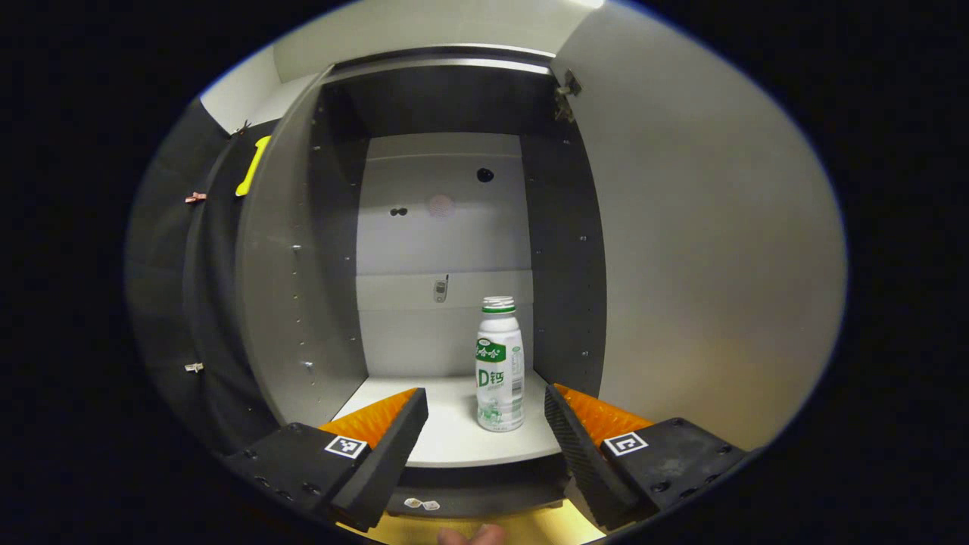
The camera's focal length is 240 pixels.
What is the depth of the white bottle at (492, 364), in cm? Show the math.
Actual size ≈ 5.6 cm
Edges: (475, 365), (524, 363)
Size in the image = √((524 − 475)² + (365 − 363)²) = 49 px
Depth = focal length × actual size ÷ size in the image = 240 × 5.6 ÷ 49 = 27.4 cm
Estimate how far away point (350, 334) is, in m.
0.383
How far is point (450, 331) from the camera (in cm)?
46.5
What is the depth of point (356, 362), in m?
0.390
